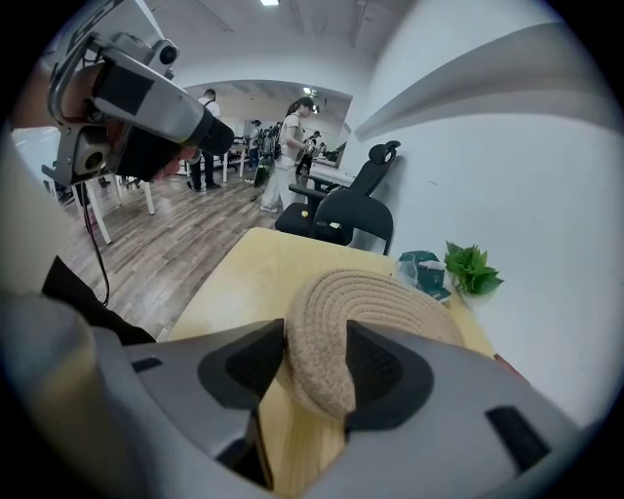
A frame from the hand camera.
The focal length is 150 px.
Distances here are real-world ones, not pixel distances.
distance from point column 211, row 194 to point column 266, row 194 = 1.138 meters
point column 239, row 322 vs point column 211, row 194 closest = point column 239, row 322
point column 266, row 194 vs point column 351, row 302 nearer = point column 351, row 302
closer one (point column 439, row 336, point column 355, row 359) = point column 355, row 359
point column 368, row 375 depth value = 0.072 meters
